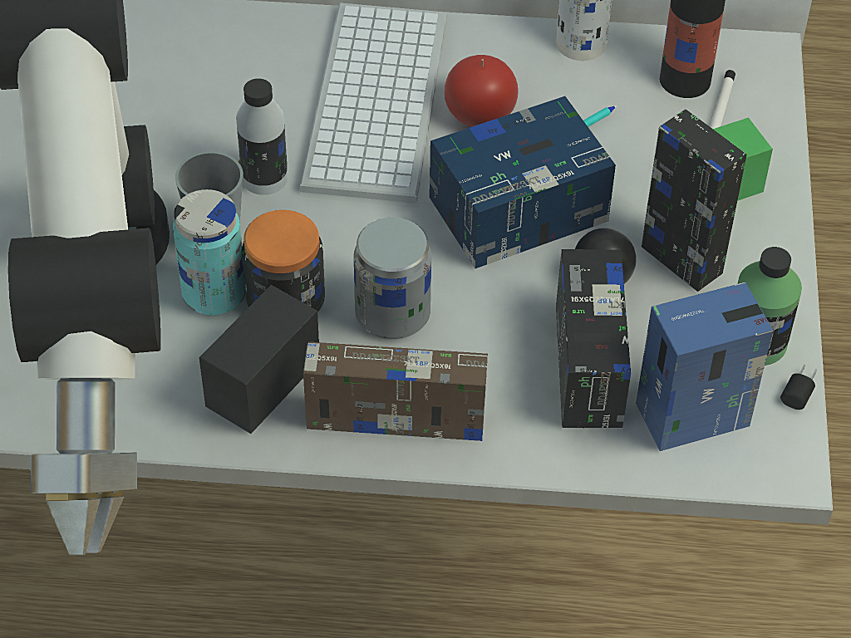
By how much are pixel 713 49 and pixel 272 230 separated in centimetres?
57.4

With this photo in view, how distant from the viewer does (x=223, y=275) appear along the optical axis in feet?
6.49

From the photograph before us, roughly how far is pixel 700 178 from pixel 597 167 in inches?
5.52

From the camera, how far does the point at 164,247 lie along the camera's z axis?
6.789ft

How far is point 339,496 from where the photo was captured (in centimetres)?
294.2

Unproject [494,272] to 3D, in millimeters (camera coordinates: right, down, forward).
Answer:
(73, -50, 2069)

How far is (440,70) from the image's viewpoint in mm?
2263

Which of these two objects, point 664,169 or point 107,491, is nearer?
point 107,491

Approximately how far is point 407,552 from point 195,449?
1.00 m

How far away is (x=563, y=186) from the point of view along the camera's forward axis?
203.4 cm

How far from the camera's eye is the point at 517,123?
2.08m

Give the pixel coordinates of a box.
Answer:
(520, 181)

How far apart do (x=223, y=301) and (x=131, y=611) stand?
3.099 ft

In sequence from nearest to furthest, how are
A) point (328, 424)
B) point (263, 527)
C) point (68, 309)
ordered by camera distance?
point (68, 309), point (328, 424), point (263, 527)

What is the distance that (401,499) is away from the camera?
293.9 cm

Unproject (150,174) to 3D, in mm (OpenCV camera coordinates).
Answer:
(-290, -152, 2040)

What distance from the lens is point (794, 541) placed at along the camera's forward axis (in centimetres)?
290.0

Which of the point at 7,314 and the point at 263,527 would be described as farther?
the point at 263,527
